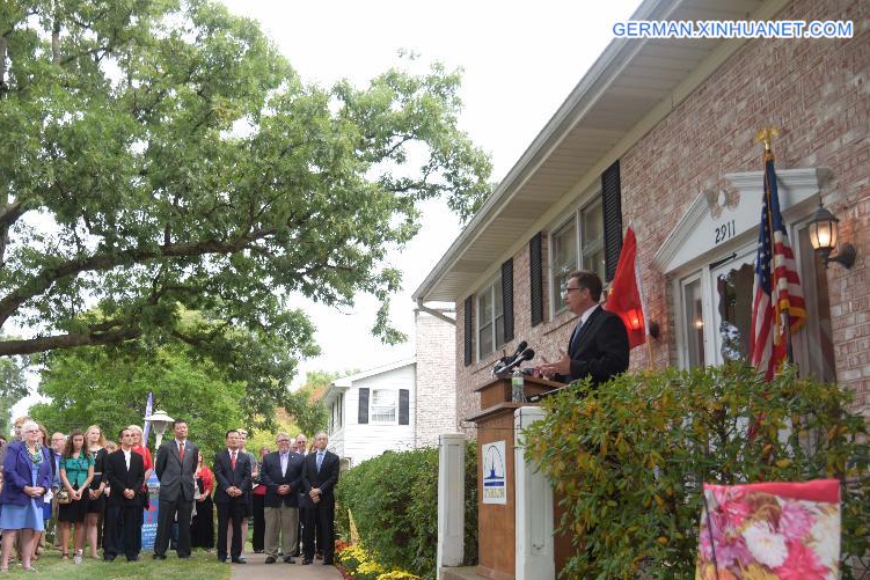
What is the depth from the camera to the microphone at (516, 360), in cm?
541.4
